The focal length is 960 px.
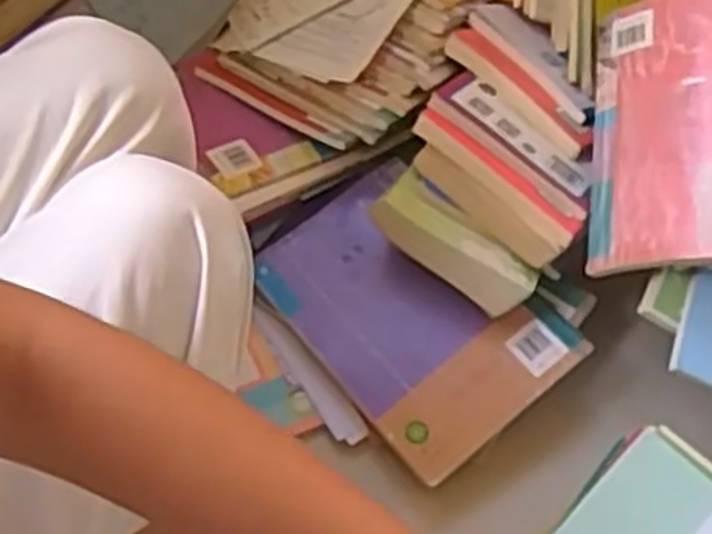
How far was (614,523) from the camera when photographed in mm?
704

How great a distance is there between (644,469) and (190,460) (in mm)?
472

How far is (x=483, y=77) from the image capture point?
90.1 centimetres

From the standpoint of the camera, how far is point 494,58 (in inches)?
36.17

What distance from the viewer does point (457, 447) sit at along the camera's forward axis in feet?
2.677

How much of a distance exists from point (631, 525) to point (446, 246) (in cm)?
26.1

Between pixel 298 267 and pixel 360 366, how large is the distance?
0.112 meters

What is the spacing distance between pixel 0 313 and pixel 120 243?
14.6cm

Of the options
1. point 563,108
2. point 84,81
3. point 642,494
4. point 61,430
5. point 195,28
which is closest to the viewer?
point 61,430

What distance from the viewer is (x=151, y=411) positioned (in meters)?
0.331

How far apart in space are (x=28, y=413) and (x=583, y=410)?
65.7cm

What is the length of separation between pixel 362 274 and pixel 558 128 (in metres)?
0.220

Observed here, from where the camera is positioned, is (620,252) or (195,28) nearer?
(620,252)

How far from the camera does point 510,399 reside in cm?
82.0

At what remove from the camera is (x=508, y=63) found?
3.014ft

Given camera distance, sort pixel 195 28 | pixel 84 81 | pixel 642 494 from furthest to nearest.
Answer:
pixel 195 28
pixel 642 494
pixel 84 81

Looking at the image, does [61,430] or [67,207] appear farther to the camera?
[67,207]

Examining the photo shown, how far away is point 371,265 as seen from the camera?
0.886 meters

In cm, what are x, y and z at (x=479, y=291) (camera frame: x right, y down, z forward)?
(10.2, 2.1, 81.2)

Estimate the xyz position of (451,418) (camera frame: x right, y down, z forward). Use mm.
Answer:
(80, 128, 824)

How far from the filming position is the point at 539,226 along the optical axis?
817 mm

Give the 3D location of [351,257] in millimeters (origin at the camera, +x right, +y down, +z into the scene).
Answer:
(-5, -9, 888)

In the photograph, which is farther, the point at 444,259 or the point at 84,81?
the point at 444,259
